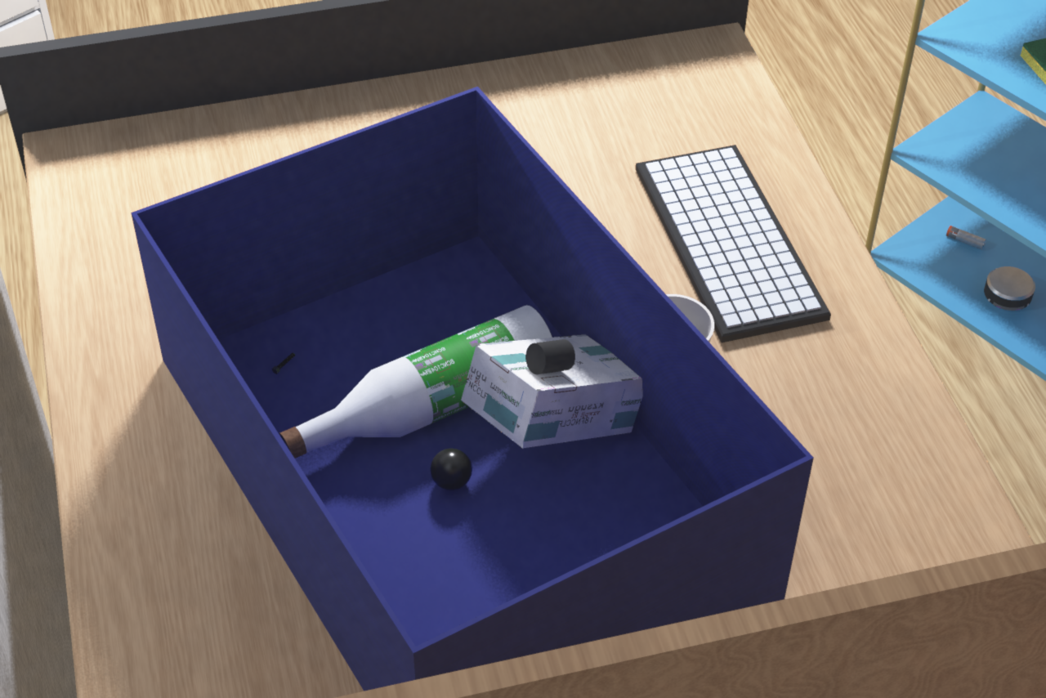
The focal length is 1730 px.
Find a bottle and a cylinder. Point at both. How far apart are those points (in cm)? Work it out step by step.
Bottle: pixel (413, 387), depth ≈ 177.3 cm
Cylinder: pixel (550, 356), depth ≈ 169.7 cm
Gap across the image ≈ 14.3 cm
Depth gap = 177.3 - 169.7 = 7.6 cm
Total distance = √(gap across the image² + depth gap²) = √(14.3² + 7.6²) = 16.2 cm
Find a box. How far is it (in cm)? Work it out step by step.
Position in the image: (554, 396)
Edge pixels: (462, 399), (641, 383)
Size in pixels = √((641 - 462)² + (399 - 383)²) = 180 px
Actual size ≈ 18.5 cm
Distance from the camera = focal length · actual size / size in pixels = 1730 · 18.5 / 180 = 177.8 cm
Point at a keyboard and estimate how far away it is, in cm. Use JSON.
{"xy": [731, 243], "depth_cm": 200.2}
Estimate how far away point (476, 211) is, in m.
2.00
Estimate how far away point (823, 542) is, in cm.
173.3
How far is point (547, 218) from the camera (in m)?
1.83
